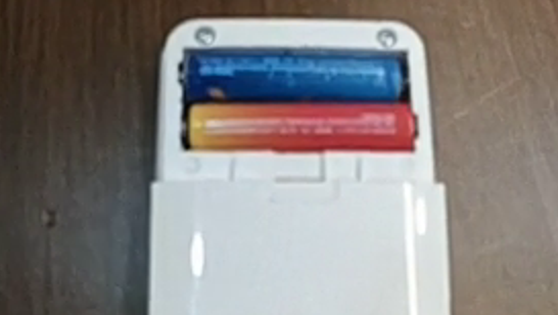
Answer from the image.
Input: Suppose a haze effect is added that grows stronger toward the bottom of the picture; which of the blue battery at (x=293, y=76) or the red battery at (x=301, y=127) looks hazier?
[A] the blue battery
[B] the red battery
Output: [B]
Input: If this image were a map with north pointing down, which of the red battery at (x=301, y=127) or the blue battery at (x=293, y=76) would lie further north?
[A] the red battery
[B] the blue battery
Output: [A]
